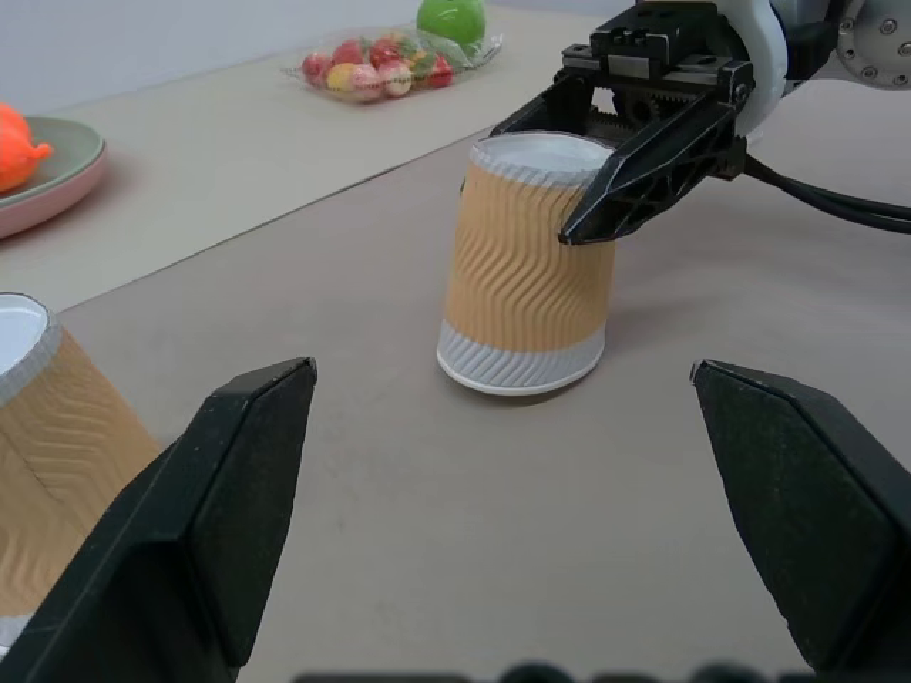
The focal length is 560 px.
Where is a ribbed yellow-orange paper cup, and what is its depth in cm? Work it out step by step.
Pixel: (530, 295)
Edge pixels: (513, 395), (555, 134)
Span in the image = √((555 − 513)² + (395 − 134)²) = 264 px
True span ≈ 10.1 cm
Distance from the camera = focal length × true span / span in the image = 560 × 10.1 / 264 = 21.4 cm
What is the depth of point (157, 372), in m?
0.257
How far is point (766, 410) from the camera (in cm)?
8.0
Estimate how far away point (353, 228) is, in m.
0.355
